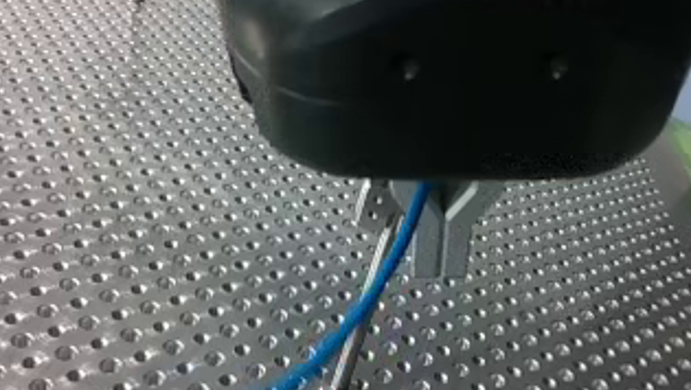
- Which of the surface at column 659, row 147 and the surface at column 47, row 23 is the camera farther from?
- The surface at column 659, row 147.
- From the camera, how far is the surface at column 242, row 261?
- 0.379 m.
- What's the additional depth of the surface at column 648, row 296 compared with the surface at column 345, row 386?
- 0.137 m.
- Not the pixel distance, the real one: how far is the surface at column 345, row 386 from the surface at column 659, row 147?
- 0.510 m.
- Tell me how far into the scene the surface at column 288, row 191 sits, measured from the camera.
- 0.447 m.
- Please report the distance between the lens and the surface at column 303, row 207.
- 0.436 m.
